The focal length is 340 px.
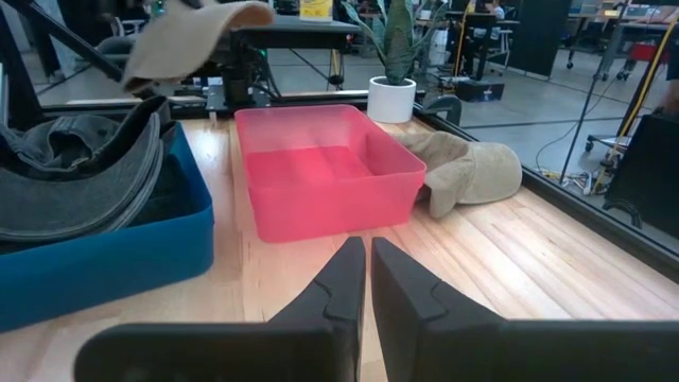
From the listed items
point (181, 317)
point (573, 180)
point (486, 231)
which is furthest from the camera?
point (573, 180)

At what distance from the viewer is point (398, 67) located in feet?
2.158

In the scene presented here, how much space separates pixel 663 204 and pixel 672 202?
0.037 metres

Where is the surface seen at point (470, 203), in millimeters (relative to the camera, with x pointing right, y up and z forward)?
(170, -14, 435)

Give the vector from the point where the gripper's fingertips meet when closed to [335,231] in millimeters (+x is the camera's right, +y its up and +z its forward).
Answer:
(-11, -24, 261)

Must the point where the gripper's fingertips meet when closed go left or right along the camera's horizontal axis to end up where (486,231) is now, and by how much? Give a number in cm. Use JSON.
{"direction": "right", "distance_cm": 16.1}

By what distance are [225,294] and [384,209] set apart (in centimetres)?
18.0

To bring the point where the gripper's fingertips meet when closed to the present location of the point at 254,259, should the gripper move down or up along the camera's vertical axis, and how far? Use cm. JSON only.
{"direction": "down", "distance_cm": 4.6}

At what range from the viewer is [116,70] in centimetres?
60.3

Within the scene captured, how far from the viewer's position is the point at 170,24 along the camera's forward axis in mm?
367

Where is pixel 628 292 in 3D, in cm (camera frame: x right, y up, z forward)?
(28.2, -9.6, 32.8)

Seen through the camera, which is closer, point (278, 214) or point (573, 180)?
point (278, 214)

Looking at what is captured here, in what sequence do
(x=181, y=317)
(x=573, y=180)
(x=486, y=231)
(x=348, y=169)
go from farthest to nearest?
1. (x=573, y=180)
2. (x=348, y=169)
3. (x=486, y=231)
4. (x=181, y=317)

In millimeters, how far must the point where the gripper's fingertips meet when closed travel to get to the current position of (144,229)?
221

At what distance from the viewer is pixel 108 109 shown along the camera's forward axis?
659mm

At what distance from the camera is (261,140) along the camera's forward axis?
0.544 m

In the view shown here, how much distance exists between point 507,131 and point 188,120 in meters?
3.001

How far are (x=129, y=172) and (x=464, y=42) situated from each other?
4.010m

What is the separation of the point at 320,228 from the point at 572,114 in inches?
161.92

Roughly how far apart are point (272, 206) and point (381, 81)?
1.596 ft

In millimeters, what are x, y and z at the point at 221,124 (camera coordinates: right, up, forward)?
(-222, 130, 661)

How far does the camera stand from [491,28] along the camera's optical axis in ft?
11.560

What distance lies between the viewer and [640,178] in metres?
1.890

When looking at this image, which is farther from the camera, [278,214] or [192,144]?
[192,144]

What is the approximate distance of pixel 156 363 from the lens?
35 millimetres

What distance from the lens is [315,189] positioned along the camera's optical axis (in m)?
0.331
